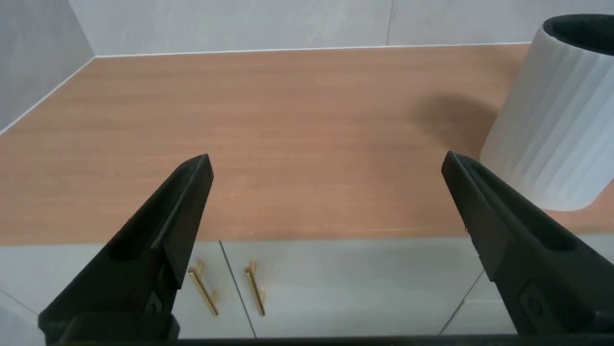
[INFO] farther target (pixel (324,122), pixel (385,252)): pixel (324,122)
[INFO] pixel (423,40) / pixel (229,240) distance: 75 centimeters
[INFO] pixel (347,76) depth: 73 centimeters
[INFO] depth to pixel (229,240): 40 centimeters
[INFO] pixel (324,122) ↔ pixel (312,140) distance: 6 centimeters
